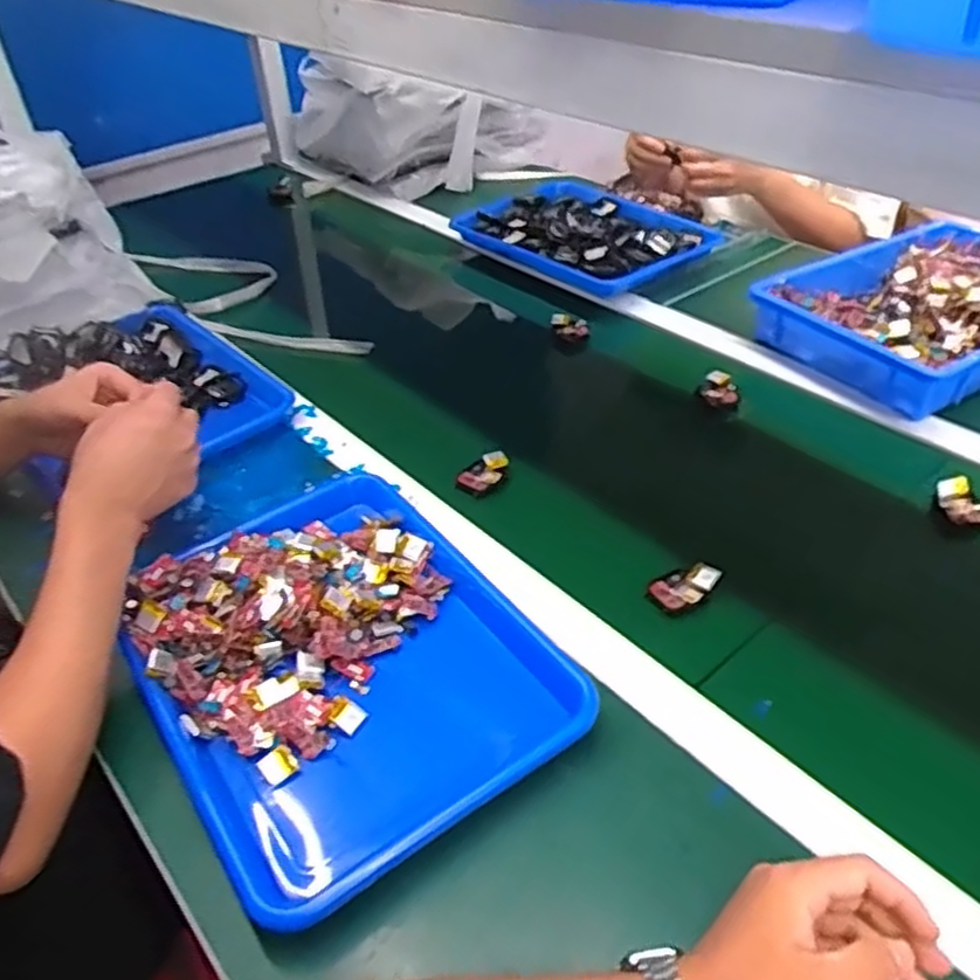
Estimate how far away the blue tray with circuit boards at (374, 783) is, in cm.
61.1
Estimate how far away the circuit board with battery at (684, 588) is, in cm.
65.7
